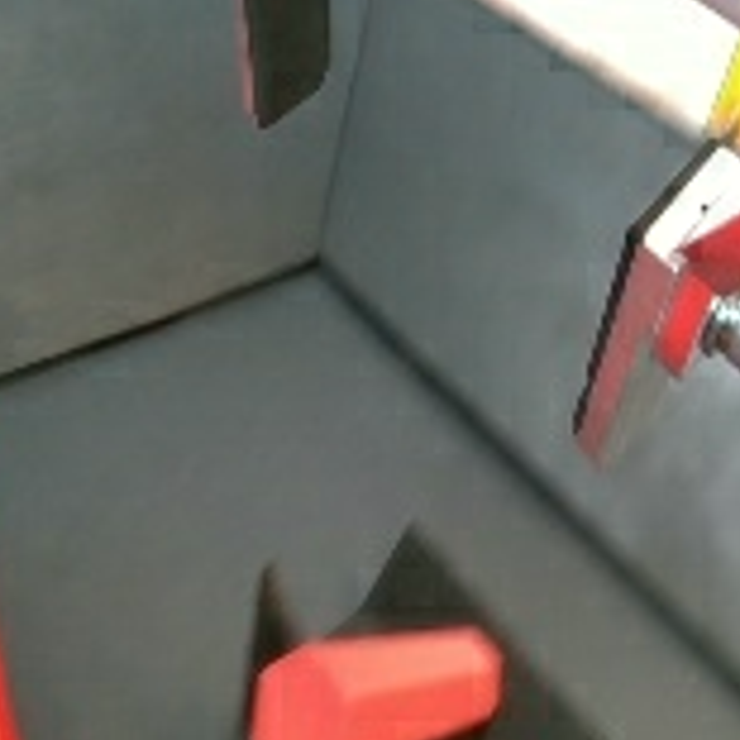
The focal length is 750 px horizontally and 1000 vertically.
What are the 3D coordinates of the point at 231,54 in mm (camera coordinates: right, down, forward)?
(-98, -167, 531)

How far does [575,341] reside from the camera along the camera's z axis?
0.482 m

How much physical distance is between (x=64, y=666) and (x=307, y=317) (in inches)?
10.21

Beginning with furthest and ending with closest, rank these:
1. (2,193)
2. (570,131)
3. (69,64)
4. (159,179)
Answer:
(570,131) > (159,179) > (69,64) > (2,193)

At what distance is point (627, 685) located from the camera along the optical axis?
1.281 ft

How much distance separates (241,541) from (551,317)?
0.232 meters

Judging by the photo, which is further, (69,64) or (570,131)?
(570,131)

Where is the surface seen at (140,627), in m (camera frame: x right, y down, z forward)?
(-0.107, 0.090, 0.348)

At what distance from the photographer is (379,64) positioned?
0.600 m

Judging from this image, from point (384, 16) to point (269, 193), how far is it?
0.160 metres

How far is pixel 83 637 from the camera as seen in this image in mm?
339

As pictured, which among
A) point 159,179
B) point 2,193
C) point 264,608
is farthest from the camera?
point 159,179

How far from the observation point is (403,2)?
60.8 cm

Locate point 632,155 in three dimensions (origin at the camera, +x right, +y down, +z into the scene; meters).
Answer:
(0.179, -0.110, 0.505)

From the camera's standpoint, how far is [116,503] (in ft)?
1.283

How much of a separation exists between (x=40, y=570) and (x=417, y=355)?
0.263 meters

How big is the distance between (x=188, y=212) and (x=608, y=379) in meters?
0.423

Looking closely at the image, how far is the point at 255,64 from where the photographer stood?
158 mm

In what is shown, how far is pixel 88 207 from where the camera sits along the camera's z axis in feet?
1.500

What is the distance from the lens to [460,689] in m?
0.297

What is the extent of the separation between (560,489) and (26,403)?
1.036 feet

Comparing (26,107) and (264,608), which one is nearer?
(264,608)

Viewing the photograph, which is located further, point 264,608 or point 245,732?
point 245,732
